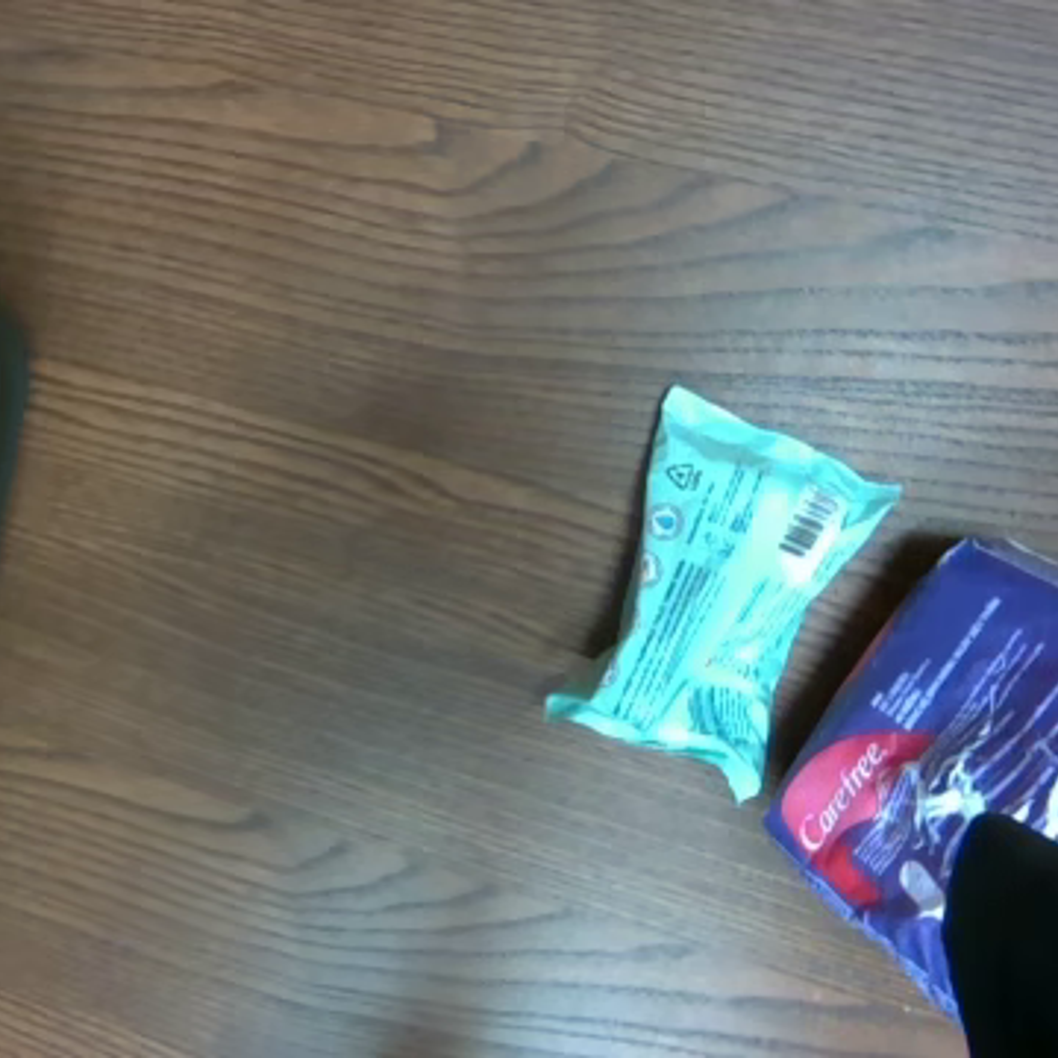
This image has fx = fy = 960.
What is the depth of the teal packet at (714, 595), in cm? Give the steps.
True size ≈ 12.1 cm
Edge pixels: (646, 746), (787, 435)
Size in the image = √((787 − 646)² + (746 − 435)²) = 341 px
Distance = focal length × true size / size in the image = 960 × 12.1 / 341 = 34.1 cm
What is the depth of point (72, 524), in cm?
40.2
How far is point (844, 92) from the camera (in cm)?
33.0
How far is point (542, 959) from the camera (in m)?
0.387
